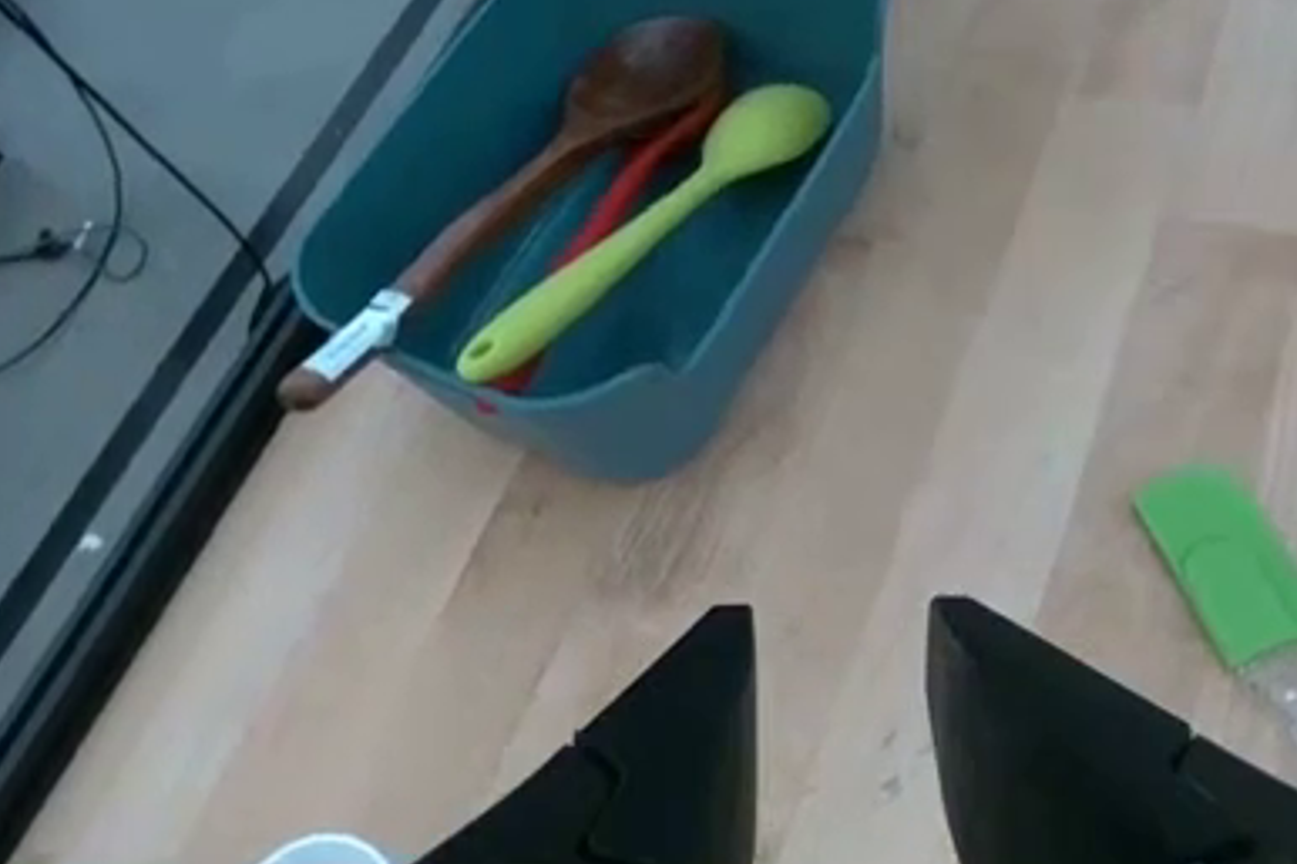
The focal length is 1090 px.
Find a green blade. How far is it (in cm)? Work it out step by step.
Position in the image: (1251, 600)
Edge pixels: (1180, 471), (1282, 645)
Size in pixels = sqrt((1282 - 1180)**2 + (645 - 471)**2) = 202 px
True size ~ 5.7 cm
Depth = focal length * true size / size in pixels = 1090 * 5.7 / 202 = 30.8 cm
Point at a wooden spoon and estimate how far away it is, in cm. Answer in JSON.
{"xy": [656, 68], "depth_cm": 42.4}
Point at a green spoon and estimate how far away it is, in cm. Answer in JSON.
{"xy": [774, 119], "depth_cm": 40.3}
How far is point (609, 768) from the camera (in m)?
0.07
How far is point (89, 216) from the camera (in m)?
1.97
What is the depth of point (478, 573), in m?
0.38
